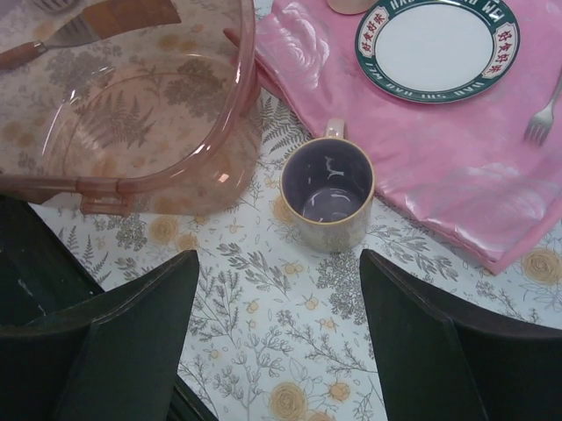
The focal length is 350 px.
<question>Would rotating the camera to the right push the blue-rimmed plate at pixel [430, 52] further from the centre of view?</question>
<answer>no</answer>
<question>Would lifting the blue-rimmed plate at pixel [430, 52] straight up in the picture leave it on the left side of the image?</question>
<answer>no</answer>
